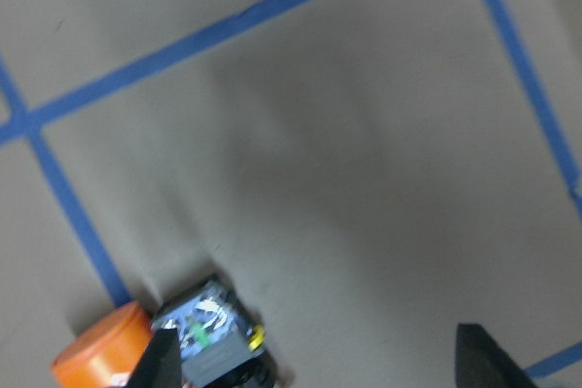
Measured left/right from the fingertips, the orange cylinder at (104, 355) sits ten centimetres to the left.
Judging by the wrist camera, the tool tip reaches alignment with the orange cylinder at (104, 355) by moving down.
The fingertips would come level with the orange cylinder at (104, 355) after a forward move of five centimetres.
